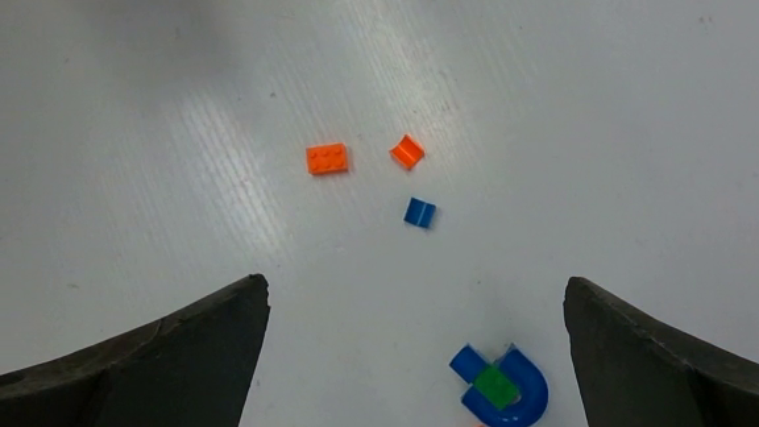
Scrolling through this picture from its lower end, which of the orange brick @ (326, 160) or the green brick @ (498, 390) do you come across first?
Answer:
The green brick
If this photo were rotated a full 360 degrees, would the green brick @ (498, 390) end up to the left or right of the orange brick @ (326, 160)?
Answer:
Right
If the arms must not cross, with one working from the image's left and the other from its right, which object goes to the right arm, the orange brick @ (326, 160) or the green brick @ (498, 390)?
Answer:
The green brick
